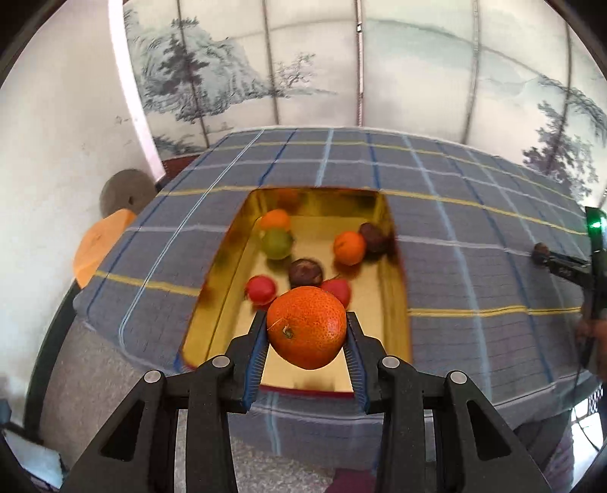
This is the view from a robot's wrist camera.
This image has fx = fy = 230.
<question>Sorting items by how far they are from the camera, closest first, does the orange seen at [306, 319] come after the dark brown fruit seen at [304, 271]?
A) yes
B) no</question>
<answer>B) no</answer>
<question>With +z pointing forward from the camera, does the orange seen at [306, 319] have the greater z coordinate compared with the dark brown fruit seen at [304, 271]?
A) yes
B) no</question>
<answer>B) no</answer>
